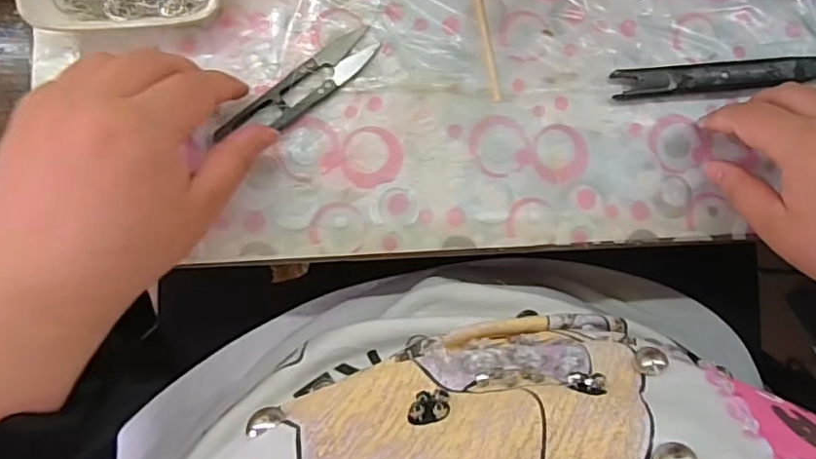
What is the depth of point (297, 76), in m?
0.31
